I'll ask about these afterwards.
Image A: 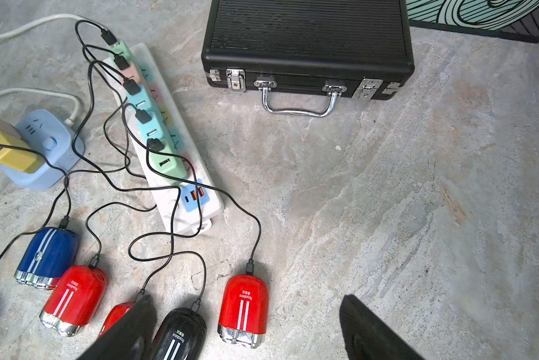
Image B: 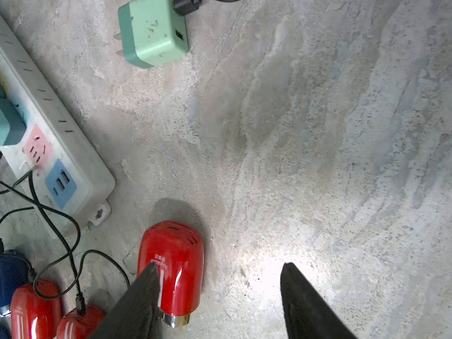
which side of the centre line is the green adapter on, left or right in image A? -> left
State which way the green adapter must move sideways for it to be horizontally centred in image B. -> right
